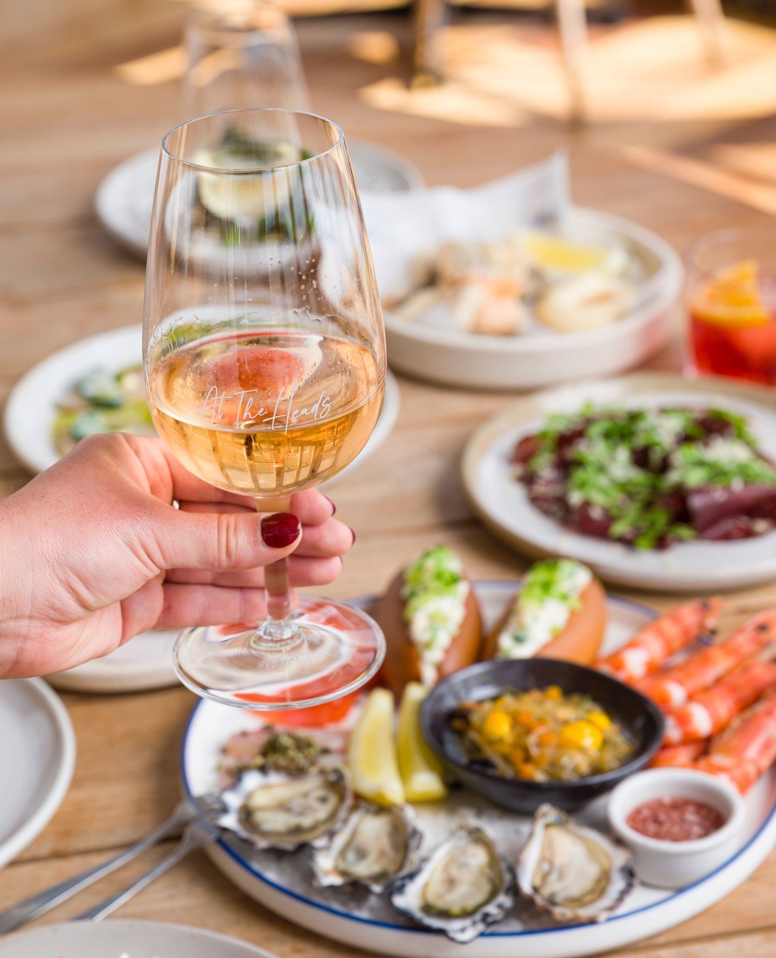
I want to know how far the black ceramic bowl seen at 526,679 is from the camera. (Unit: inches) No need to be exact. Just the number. 31
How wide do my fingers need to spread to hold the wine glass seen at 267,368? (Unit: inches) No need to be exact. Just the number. 4
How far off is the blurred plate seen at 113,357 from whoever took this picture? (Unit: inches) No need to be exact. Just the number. 43
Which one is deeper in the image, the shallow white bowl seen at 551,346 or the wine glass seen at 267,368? shallow white bowl
